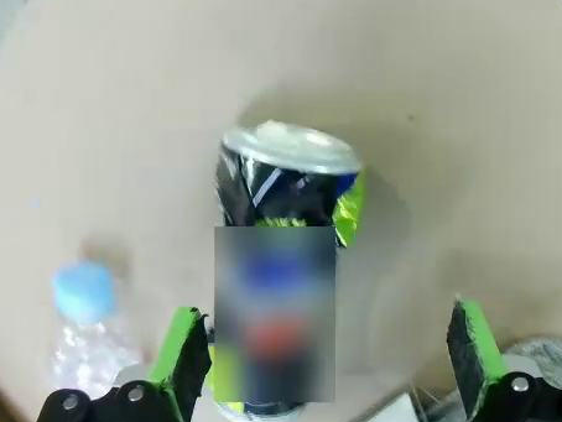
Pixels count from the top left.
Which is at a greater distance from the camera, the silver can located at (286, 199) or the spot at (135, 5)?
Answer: the spot at (135, 5)
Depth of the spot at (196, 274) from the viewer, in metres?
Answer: 0.232 m
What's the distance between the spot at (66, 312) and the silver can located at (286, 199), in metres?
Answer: 0.132 m
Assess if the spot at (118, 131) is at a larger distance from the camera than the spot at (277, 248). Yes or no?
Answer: yes
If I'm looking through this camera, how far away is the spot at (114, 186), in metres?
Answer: 0.222 m
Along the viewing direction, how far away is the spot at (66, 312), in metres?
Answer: 0.206 m
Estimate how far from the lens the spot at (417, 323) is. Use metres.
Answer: 0.224 m
